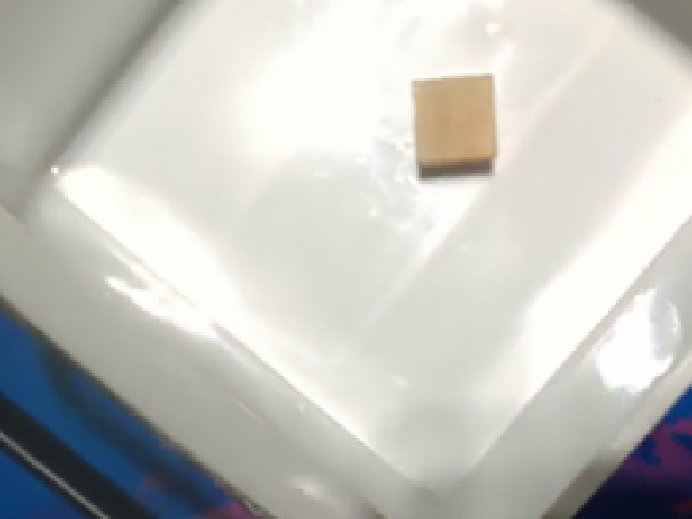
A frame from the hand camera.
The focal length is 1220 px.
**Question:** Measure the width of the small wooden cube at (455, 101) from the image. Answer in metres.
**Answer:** 0.020 metres

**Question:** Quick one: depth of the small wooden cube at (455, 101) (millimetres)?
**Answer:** 295 millimetres

